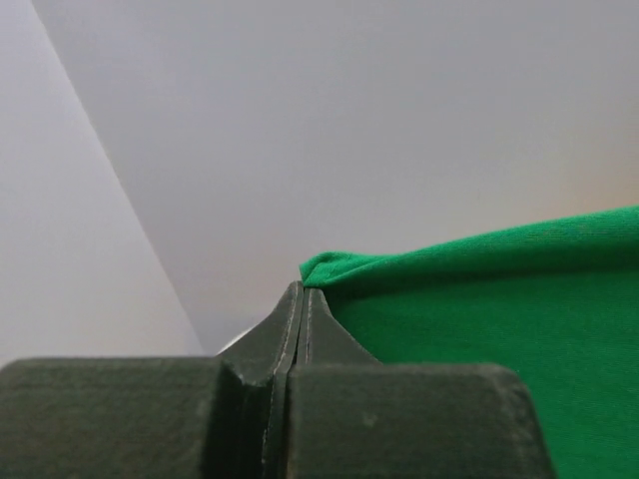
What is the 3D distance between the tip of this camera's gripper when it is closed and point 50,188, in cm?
50.5

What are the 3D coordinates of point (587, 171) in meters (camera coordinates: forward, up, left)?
(0.764, 0.144, -0.524)

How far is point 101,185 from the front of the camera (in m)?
0.627

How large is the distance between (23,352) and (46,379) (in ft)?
1.538

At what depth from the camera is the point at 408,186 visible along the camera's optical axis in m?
0.751

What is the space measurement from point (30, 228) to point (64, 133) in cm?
18.5

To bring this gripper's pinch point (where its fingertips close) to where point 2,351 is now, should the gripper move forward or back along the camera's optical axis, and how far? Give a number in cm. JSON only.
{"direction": "forward", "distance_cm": 22.2}

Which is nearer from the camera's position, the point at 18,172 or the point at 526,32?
the point at 18,172

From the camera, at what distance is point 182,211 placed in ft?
2.391

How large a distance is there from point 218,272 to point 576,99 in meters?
0.746

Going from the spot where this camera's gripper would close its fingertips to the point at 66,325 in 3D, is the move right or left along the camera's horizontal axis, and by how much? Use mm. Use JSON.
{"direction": "left", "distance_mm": 300}

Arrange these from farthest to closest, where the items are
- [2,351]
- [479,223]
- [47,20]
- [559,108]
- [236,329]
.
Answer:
[236,329]
[479,223]
[559,108]
[47,20]
[2,351]

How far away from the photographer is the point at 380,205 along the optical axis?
0.766 m

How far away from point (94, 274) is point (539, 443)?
616 mm

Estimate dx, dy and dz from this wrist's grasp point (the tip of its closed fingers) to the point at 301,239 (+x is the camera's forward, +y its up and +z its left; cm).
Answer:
(63.4, 2.9, 3.6)

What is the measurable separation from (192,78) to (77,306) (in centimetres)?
38.4

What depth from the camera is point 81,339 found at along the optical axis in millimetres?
482

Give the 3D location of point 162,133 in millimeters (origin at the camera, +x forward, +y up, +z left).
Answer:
(658, 188, 271)

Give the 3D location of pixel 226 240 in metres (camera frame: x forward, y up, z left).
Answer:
(0.769, 0.006, 0.189)

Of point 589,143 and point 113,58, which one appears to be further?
point 589,143

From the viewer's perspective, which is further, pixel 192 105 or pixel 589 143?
pixel 589 143

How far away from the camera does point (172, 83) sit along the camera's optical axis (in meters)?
0.623

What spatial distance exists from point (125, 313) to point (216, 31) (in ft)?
1.493

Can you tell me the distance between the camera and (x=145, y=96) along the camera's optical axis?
628 mm

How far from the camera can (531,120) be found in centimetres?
70.1

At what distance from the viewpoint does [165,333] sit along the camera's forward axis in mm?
708

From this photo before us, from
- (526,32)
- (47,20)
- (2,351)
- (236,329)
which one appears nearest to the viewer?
(2,351)
